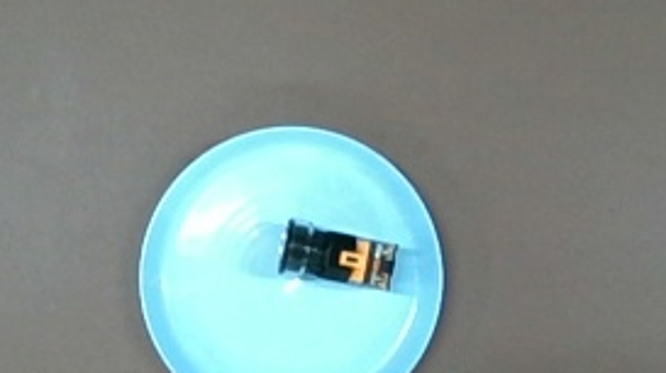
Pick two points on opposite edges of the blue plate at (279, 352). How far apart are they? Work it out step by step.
Actual size ~ 18.5 cm
Edges: (140, 277), (442, 277)
Size in the image = 442 - 140 = 302 px
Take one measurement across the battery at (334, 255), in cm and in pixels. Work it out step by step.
Actual size ~ 6.6 cm
Edges: (285, 245), (394, 269)
Size in the image = sqrt((394 - 285)**2 + (269 - 245)**2) = 112 px
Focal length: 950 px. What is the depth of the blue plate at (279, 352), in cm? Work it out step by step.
Depth = focal length * actual size / size in the image = 950 * 18.5 / 302 = 58.2 cm
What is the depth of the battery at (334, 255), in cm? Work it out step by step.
Depth = focal length * actual size / size in the image = 950 * 6.6 / 112 = 56.0 cm
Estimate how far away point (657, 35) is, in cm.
58.8
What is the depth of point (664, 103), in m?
0.589
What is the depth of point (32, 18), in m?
0.586
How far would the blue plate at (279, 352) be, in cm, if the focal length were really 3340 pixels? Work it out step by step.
Depth = focal length * actual size / size in the image = 3340 * 18.5 / 302 = 204.6 cm
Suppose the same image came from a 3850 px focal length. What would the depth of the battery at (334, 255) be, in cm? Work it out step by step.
Depth = focal length * actual size / size in the image = 3850 * 6.6 / 112 = 226.9 cm
